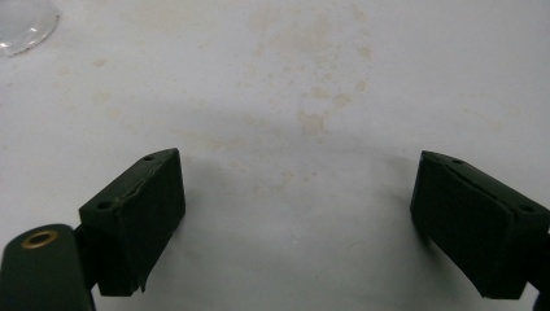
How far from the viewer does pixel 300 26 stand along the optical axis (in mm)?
144

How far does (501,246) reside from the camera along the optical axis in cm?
6.0

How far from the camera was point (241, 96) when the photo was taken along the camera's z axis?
0.405 ft

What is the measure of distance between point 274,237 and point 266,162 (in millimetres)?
29

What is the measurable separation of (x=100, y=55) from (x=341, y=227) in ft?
0.438

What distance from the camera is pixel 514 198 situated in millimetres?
62

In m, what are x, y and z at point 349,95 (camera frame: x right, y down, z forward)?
(0.033, -0.027, 0.125)

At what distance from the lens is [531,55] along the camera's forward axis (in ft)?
0.454

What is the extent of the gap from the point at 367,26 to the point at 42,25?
16.3cm

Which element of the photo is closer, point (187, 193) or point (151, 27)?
point (187, 193)

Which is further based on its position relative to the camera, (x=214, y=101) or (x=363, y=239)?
(x=214, y=101)

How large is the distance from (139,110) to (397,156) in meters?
0.108

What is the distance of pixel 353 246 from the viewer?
0.096 metres

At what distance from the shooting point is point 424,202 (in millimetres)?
84

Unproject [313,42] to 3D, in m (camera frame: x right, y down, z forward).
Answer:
(0.019, -0.056, 0.139)

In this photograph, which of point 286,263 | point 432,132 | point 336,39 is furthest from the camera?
point 336,39

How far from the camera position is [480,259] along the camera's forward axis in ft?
0.214
